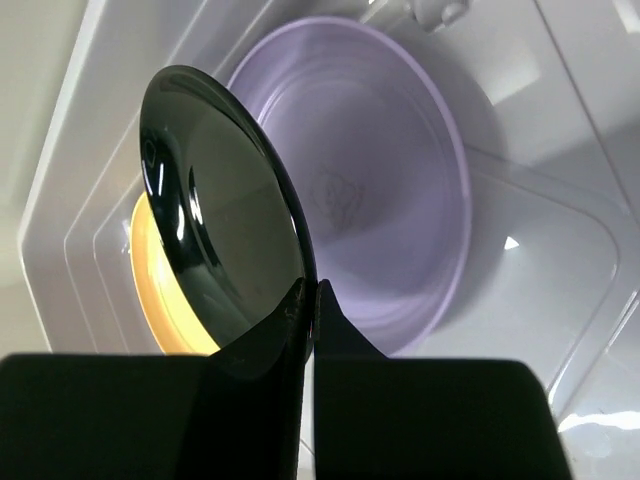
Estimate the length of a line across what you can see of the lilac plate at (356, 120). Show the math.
Real span ≈ 17.6 cm
Opposite edges: (301, 20), (442, 316)
Apparent span = √((442 − 301)² + (316 − 20)²) = 328 px
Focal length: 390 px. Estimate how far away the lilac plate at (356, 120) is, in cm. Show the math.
Distance = focal length × real span / apparent span = 390 × 17.6 / 328 = 20.9 cm
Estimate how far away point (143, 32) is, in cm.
20.6
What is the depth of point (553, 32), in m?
0.153
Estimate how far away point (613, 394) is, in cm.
16.5
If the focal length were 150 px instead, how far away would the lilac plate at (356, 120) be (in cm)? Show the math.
Distance = focal length × real span / apparent span = 150 × 17.6 / 328 = 8.0 cm
